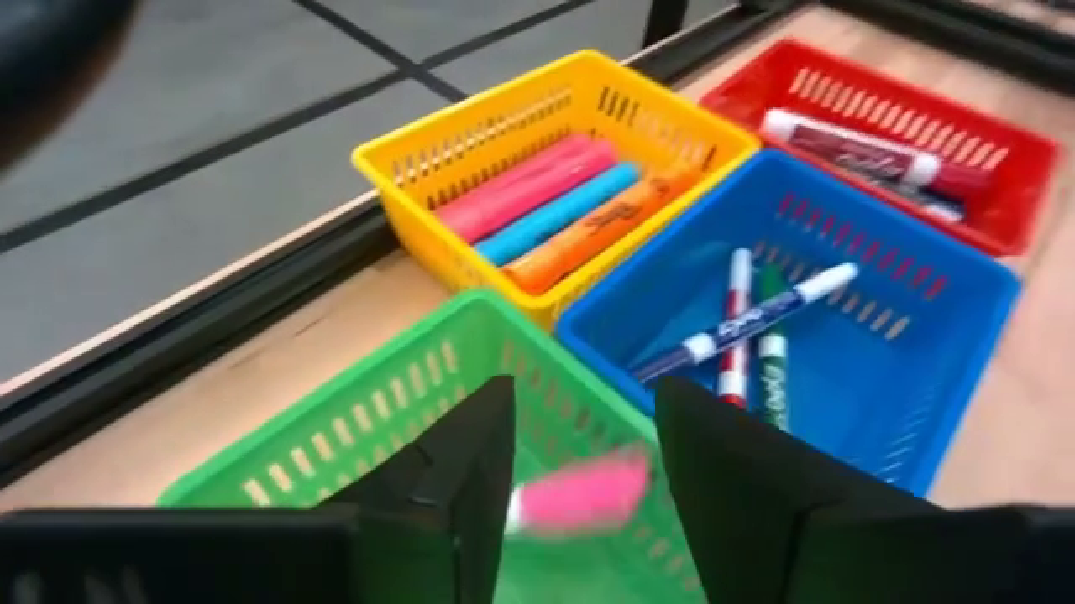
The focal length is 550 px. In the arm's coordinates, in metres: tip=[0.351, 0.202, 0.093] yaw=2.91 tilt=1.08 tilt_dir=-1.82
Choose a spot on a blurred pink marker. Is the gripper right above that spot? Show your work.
Blurred pink marker: at (578, 495)
Spot straight below the gripper: (569, 528)
Gap right in the picture ≈ 0.003 m
Gap up in the picture ≈ 0.007 m
Picture right, in the arm's axes = (cos(yaw), sin(yaw)) = (cos(2.91), sin(2.91)) = (-0.973, 0.230)
Picture up, in the arm's axes = (-sin(yaw), cos(yaw)) = (-0.230, -0.973)
Move = gap right × picture right + gap up × picture up = 0.003 × (-0.973, 0.230) + 0.007 × (-0.230, -0.973) = (-0.005, -0.006) m
New position = tip + move = (0.351, 0.202) + (-0.005, -0.006) = (0.346, 0.196) m
Distance to move = √((-0.005)² + (-0.006)²) = 0.008 m
Lined up (within 0.02 m)? 0.008 < 0.02, so yes
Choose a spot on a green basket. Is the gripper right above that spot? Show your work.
Green basket: at (345, 433)
Spot straight below the gripper: (569, 528)
Gap right in the picture ≈ -0.070 m
Gap up in the picture ≈ 0.025 m
Picture right, in the arm's axes = (cos(yaw), sin(yaw)) = (cos(2.91), sin(2.91)) = (-0.973, 0.230)
Picture up, in the arm's axes = (-sin(yaw), cos(yaw)) = (-0.230, -0.973)
Move = gap right × picture right + gap up × picture up = -0.070 × (-0.973, 0.230) + 0.025 × (-0.230, -0.973) = (0.062, -0.040) m
New position = tip + move = (0.351, 0.202) + (0.062, -0.040) = (0.413, 0.162) m
Distance to move = √(0.062² + (-0.040)²) = 0.074 m
Lined up (within 0.02 m)? 0.074 ≥ 0.02, so no
